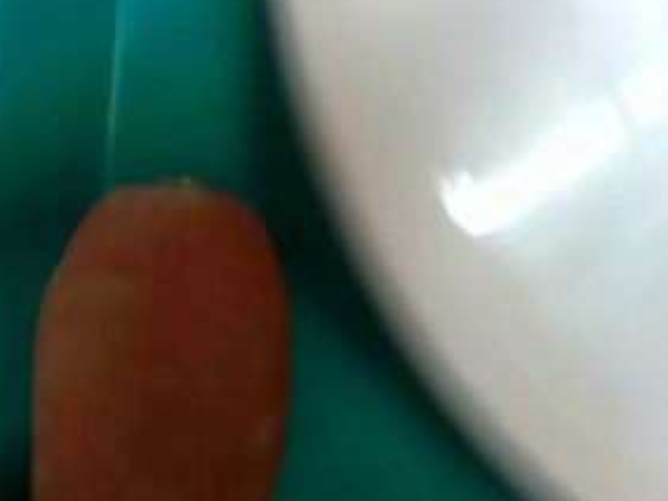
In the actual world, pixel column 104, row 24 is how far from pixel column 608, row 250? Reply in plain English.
Going straight from pixel column 104, row 24 to pixel column 608, row 250 covers 2.8 in.
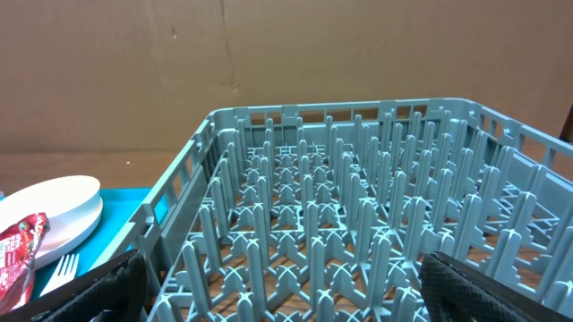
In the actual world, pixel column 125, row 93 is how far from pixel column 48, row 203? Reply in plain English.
Going straight from pixel column 125, row 93 to pixel column 48, row 203 covers 11.1 in.
